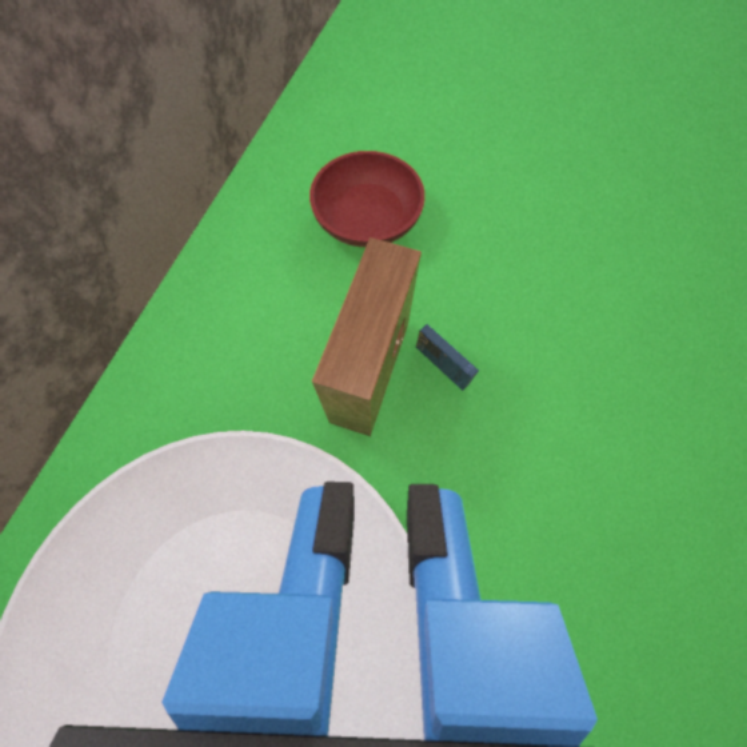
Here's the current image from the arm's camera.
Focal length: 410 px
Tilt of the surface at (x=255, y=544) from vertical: 90 deg
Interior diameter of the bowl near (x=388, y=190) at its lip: 97 mm
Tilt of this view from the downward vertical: 20 deg
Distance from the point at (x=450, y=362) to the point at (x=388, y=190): 197 mm
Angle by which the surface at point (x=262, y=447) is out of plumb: 50 deg
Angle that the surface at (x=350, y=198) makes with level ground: 0 deg
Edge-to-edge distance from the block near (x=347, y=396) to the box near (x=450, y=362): 12 mm
